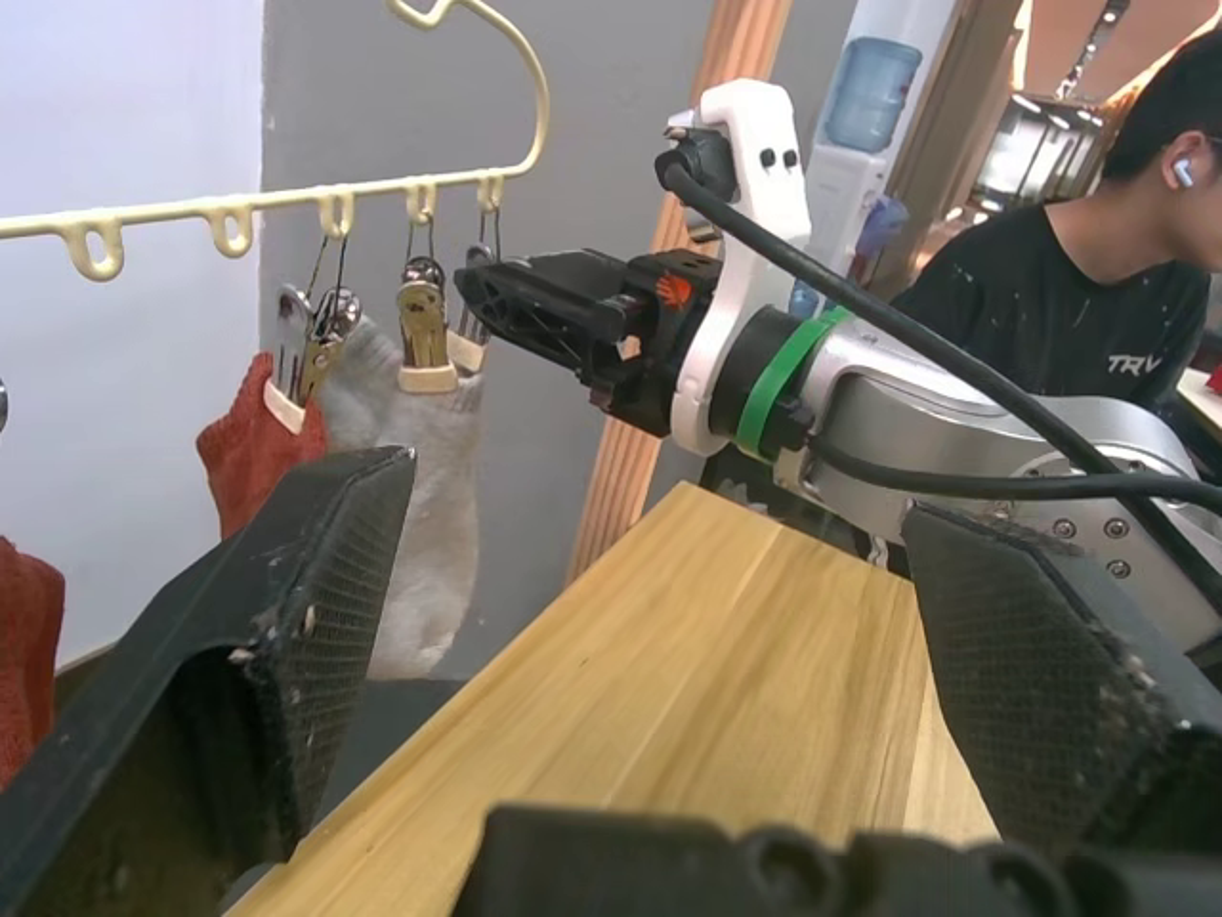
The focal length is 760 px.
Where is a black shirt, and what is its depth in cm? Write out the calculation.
Pixel: (1003, 291)
Edge pixels: (935, 259), (1189, 360)
Span in the image = √((1189 − 935)² + (360 − 259)²) = 273 px
Actual span ≈ 33.8 cm
Distance = focal length × actual span ÷ span in the image = 760 × 33.8 ÷ 273 = 94.1 cm
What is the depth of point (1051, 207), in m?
0.885
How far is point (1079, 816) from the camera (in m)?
0.069
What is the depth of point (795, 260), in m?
0.194
